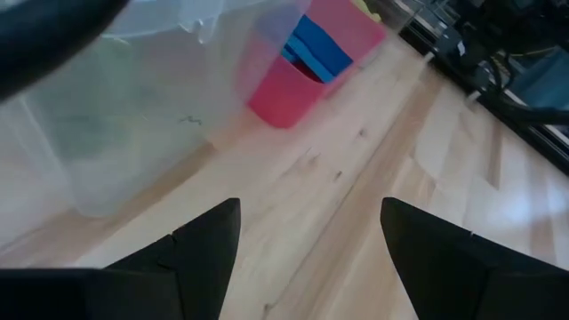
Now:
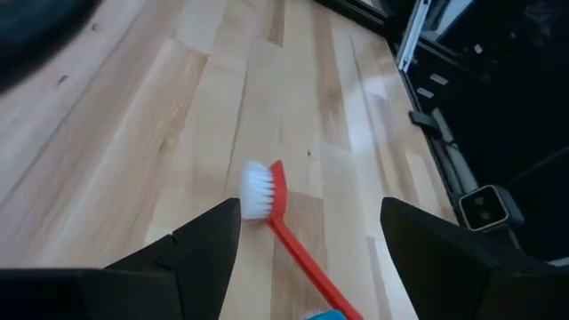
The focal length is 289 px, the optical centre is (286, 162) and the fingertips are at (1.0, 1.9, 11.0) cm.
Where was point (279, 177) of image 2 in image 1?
out of view
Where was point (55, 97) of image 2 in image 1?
[334, 188]
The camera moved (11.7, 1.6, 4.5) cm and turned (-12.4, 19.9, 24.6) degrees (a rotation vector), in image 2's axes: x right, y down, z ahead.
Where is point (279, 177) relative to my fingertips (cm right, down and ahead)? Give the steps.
Match in image 1: out of view, so can't triangulate
Depth by eye ~ 20.7 cm
Right of the camera = (x - centre x) * depth / focal length = (279 - 286) * 20.7 / 289 = -0.5 cm
Down from the camera = (y - centre y) * depth / focal length = (177 - 162) * 20.7 / 289 = 1.1 cm
Offset = (right, down, depth) - fingertips = (-0.5, 1.1, 20.7) - (1.0, 1.9, 11.0) = (-1.5, -0.8, 9.7) cm
Is that point where the fingertips would close? no
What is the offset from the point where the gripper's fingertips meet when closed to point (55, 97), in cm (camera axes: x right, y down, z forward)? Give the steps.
Match in image 1: (334, 188)
Lens distortion: small
With the camera's turn undone = (334, 188) rotated by (12.4, -19.9, -24.6) degrees = (228, 126)
Disparity in x = 228 - 55 = 173 px
Pixels from centre = 228 - 286 = -58 px
Depth = (focal length * move right - pixels from centre * move ahead) / disparity = (289 * 11.7 - (-58) * 4.5) / 173 = (3381.3 - (-261)) / 173 = 3642.3 / 173 = 21.1 cm
Right of the camera ~ -17.1 cm
Down from the camera ~ -4.8 cm
Offset = (right, down, depth) - fingertips = (-17.1, -4.8, 21.1) - (1.0, 1.9, 11.0) = (-18.1, -6.7, 10.1) cm
Is that point where the fingertips would close? no
